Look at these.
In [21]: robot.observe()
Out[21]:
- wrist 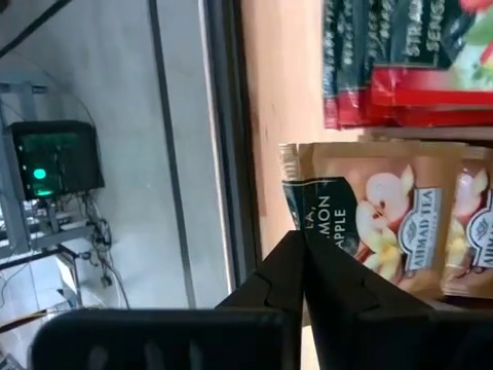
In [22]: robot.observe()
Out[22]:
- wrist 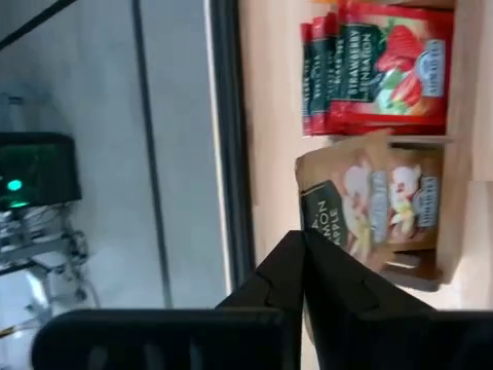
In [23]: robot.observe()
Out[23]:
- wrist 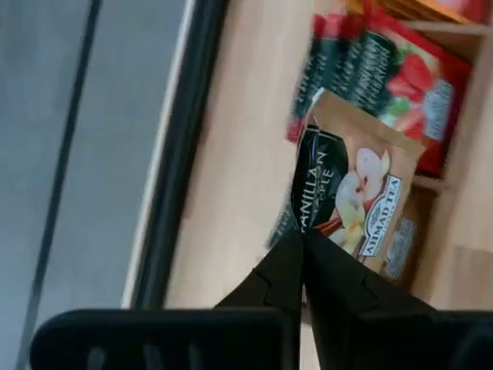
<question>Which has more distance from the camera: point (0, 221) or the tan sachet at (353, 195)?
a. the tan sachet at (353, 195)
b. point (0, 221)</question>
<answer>b.</answer>
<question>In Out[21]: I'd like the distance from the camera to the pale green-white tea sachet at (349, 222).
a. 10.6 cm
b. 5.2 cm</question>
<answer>a.</answer>
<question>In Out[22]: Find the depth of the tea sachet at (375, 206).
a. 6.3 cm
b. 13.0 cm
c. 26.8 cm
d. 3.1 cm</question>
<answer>b.</answer>
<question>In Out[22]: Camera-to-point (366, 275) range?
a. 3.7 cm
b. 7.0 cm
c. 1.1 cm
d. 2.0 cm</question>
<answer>b.</answer>
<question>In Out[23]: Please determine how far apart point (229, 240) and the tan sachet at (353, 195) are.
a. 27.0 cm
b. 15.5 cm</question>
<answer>b.</answer>
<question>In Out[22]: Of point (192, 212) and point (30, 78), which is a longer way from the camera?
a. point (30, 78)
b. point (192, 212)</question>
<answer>a.</answer>
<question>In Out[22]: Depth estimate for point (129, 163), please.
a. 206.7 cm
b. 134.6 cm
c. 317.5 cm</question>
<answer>a.</answer>
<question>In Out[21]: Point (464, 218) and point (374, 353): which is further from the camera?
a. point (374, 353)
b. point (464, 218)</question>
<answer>b.</answer>
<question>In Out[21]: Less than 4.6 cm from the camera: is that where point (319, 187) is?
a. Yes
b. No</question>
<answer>b.</answer>
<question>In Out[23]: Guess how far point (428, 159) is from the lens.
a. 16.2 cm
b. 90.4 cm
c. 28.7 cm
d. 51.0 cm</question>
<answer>a.</answer>
